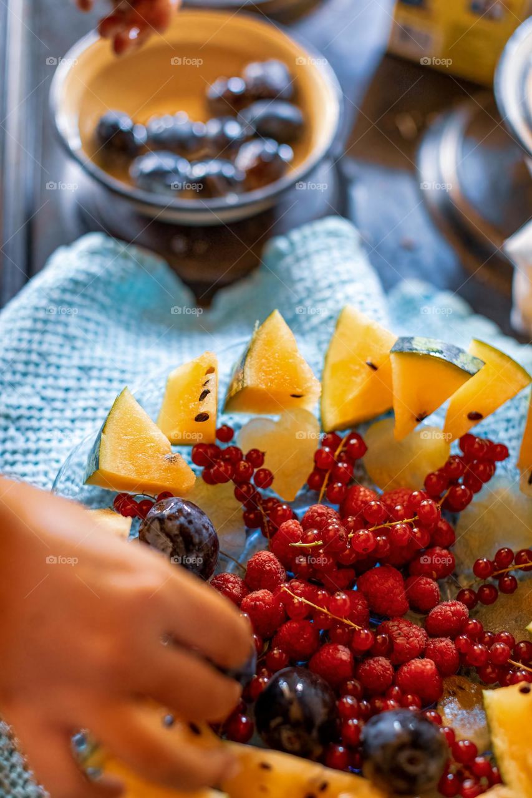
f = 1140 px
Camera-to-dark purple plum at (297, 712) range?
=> approximately 391 millimeters
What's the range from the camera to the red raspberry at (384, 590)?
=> approximately 430 millimeters
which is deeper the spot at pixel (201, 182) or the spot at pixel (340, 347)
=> the spot at pixel (201, 182)
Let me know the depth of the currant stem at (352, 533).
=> approximately 435 millimeters
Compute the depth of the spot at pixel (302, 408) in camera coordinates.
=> approximately 465 millimeters
